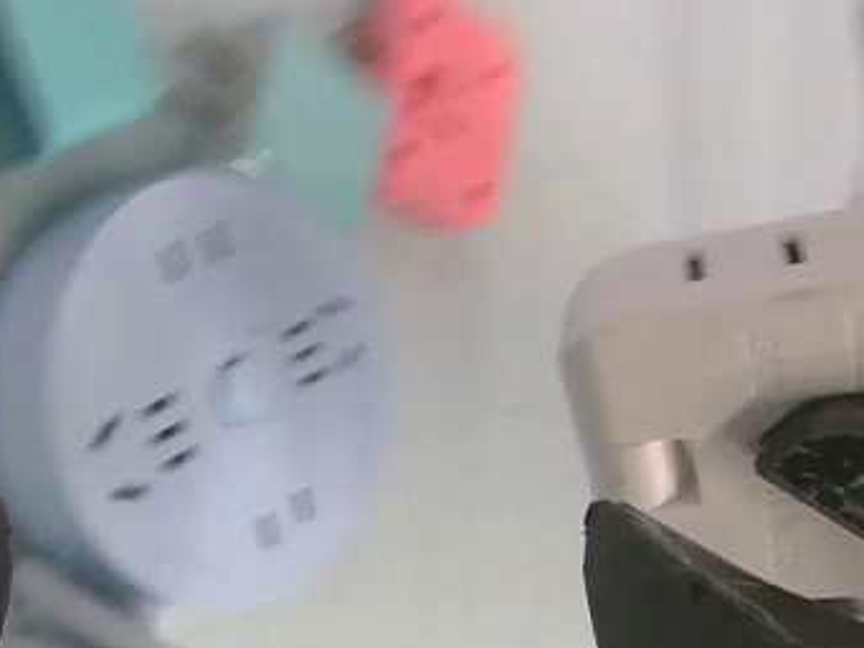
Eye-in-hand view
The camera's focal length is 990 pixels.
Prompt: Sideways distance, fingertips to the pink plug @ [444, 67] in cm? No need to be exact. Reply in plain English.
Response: About 4 centimetres right.

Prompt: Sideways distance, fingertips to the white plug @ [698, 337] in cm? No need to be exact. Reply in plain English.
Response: About 6 centimetres right.

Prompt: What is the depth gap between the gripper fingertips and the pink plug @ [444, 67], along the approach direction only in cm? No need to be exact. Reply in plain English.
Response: Looks like 18 centimetres.

